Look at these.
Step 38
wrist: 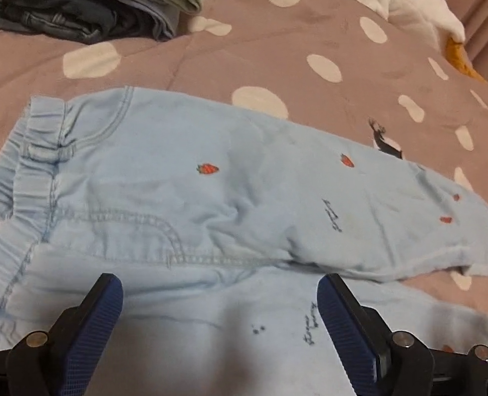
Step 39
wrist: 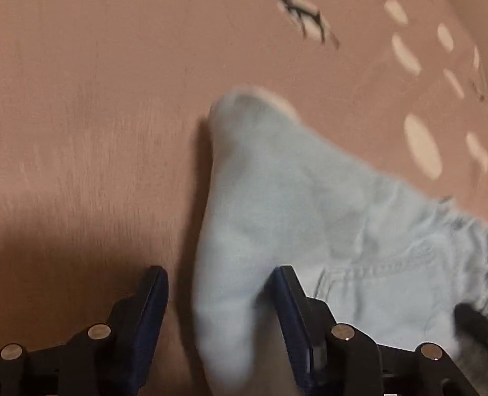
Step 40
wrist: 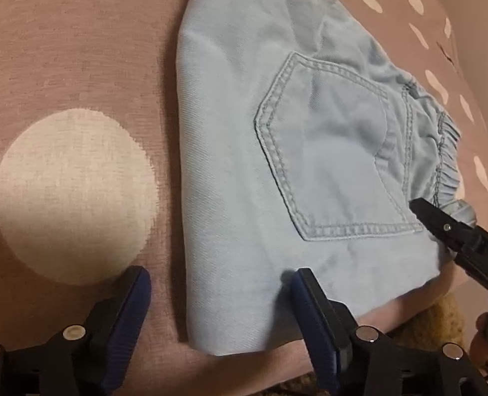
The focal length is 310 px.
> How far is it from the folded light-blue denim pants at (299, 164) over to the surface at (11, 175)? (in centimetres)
12 cm.
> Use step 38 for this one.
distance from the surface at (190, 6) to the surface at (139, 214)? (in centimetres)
27 cm.
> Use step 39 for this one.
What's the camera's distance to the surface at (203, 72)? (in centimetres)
18 cm.
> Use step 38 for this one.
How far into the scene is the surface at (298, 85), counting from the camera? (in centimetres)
39 cm.
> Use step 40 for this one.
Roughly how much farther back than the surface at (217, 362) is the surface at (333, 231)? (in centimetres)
3 cm.
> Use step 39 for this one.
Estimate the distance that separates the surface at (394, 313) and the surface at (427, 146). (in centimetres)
21 cm.
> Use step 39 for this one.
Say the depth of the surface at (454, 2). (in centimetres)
86 cm.
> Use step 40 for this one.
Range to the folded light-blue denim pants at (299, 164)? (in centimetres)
14 cm.
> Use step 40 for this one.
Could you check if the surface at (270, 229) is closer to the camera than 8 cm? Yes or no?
No.
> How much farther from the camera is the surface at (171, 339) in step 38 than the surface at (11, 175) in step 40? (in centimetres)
8 cm.
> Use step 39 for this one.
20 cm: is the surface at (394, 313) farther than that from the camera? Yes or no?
No.
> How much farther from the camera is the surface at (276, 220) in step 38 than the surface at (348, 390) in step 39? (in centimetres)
16 cm.
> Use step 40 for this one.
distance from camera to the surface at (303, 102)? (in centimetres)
15 cm.
